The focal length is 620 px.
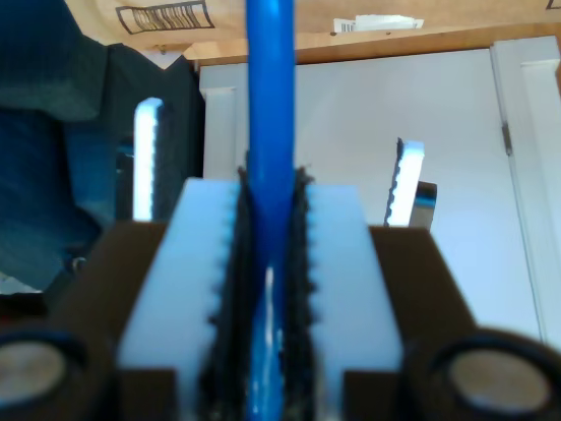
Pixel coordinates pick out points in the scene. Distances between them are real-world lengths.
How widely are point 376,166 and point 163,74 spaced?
728 millimetres

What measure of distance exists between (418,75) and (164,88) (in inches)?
35.02

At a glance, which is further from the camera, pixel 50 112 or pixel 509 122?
pixel 509 122

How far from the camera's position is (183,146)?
6.103ft

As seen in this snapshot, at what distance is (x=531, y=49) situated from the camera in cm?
205.3

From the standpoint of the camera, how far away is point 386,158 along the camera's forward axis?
6.556 ft

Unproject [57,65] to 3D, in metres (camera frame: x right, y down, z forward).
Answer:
(-0.397, -0.258, 1.109)

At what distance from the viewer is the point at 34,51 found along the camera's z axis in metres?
1.11

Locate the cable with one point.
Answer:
(267, 99)

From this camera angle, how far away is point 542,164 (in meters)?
1.89

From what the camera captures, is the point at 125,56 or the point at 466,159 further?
the point at 466,159

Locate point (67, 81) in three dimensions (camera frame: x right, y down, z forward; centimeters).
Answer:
(-38.1, -23.1, 111.6)

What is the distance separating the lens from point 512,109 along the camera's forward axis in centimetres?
197.7

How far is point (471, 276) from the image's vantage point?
180.0 cm

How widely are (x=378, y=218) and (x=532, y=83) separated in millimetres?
673

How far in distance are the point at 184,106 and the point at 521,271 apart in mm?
1122

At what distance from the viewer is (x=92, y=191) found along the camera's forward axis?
1220 millimetres
